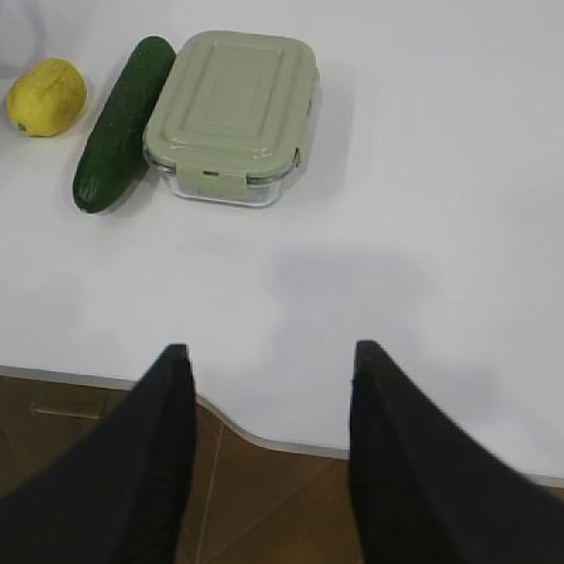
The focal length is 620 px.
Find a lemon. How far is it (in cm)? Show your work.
Position in the image: (47, 98)
Opposite edges: (17, 128), (76, 69)
Size in the image = sqrt((76 - 17)^2 + (128 - 69)^2) = 83 px
Physical size ≈ 6.4 cm
Depth = focal length * physical size / size in the image = 620 * 6.4 / 83 = 47.8 cm
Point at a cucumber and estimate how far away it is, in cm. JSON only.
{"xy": [111, 161], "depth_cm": 42.5}
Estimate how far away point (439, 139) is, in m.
0.479
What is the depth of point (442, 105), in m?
0.502
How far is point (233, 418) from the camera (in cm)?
35.2
